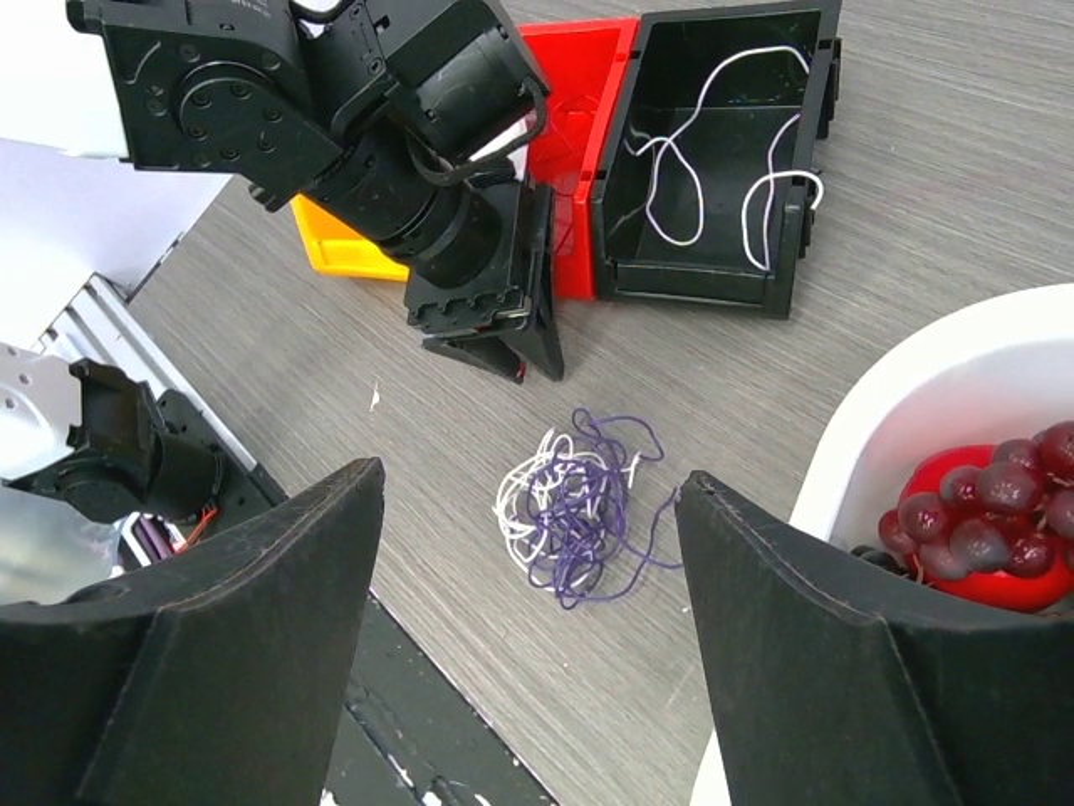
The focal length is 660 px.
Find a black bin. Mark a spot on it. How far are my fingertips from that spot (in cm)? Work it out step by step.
Where the fingertips would meet: pixel (527, 482), depth ≈ 14.9 cm
Black bin: pixel (759, 91), depth ≈ 43.6 cm
Ahead = object depth - fingertip depth = 43.6 - 14.9 = 28.7 cm
Right of the fingertips ≈ 15.0 cm
Down from the fingertips ≈ -22.6 cm
Distance = sqrt(ahead^2 + right^2 + down^2) = sqrt(28.7^2 + 15.0^2 + (-22.6)^2) = 39.5 cm
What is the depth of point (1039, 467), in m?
0.247
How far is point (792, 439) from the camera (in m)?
0.379
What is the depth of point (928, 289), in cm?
37.9
